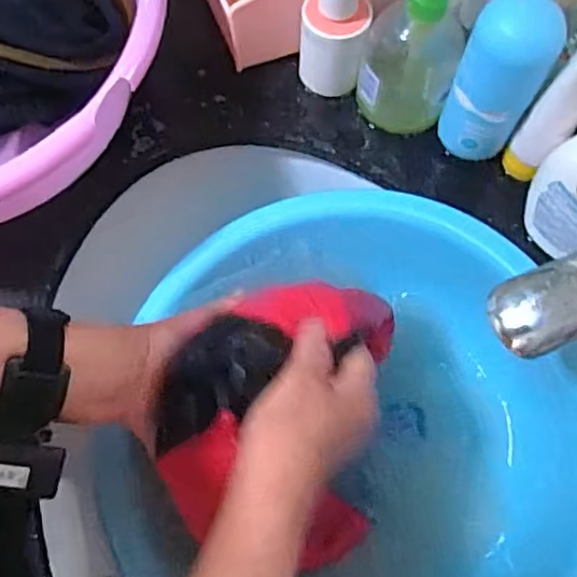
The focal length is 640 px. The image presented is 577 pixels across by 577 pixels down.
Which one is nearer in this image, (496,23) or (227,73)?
(496,23)

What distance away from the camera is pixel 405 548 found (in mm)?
466

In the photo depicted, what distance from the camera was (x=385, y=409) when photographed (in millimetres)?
528

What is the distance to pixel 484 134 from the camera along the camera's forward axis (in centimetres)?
45.4

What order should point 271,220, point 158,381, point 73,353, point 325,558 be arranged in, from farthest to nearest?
point 271,220, point 325,558, point 158,381, point 73,353

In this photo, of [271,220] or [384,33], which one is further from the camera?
[271,220]

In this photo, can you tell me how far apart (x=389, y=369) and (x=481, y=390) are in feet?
0.243

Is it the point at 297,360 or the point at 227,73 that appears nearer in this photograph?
the point at 297,360

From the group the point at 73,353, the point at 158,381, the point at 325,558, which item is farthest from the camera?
the point at 325,558

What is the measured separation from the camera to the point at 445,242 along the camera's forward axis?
490 mm

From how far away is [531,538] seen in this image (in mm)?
438

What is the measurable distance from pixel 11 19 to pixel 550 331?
374mm

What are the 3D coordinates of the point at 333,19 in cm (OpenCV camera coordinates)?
(3.2, -19.2, 45.2)

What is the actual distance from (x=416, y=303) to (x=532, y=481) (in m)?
0.156

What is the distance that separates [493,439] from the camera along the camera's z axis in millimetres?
487

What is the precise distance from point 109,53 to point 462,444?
0.378 metres

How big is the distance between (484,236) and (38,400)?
32.3 centimetres

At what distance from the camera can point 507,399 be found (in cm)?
49.0

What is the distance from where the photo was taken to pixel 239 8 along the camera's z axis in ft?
1.496

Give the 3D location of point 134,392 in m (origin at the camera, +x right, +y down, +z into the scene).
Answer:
(-0.094, 0.063, 0.396)

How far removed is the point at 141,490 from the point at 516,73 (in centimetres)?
36.4

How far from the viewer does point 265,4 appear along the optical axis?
459mm

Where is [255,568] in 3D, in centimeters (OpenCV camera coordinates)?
(-1.4, 12.1, 28.5)
